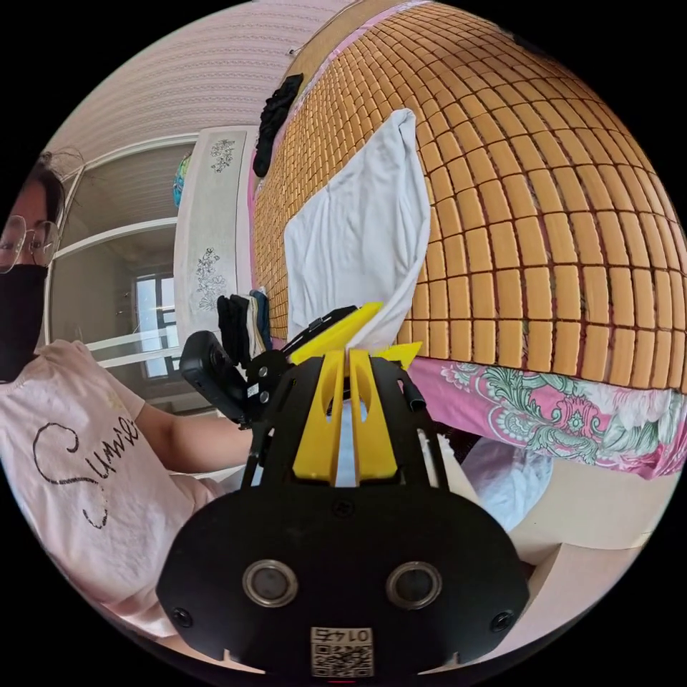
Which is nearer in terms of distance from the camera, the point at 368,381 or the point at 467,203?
the point at 368,381

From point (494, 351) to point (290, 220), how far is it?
0.544 meters

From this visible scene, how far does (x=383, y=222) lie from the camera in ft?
0.712

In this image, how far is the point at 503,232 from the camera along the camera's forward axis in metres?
0.111

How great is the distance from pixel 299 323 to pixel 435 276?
1.264 ft

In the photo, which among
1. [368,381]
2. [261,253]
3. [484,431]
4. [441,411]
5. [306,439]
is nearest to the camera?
[306,439]

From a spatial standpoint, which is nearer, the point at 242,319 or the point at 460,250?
the point at 460,250

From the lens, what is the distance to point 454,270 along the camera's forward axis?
15.9 centimetres

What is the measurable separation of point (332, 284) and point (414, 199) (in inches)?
8.04

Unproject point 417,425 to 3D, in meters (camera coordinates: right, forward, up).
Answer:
(0.030, 0.072, -0.029)

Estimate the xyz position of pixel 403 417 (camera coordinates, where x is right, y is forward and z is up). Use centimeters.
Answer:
(2.4, 7.5, -2.6)

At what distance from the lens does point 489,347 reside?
144 mm

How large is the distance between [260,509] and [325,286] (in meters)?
0.364

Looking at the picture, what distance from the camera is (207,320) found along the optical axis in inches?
43.12

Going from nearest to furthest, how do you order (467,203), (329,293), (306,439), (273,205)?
(306,439) < (467,203) < (329,293) < (273,205)

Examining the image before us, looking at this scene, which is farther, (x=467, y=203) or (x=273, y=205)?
(x=273, y=205)

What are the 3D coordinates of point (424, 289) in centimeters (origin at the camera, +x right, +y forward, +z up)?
(8.6, 19.2, 6.3)

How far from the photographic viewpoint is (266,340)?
88.8 centimetres

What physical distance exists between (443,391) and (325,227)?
335mm

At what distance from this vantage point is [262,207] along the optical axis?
31.40 inches

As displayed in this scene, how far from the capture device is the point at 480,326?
148 millimetres

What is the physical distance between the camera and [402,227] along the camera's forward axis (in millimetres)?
191

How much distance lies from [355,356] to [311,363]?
0.081 ft
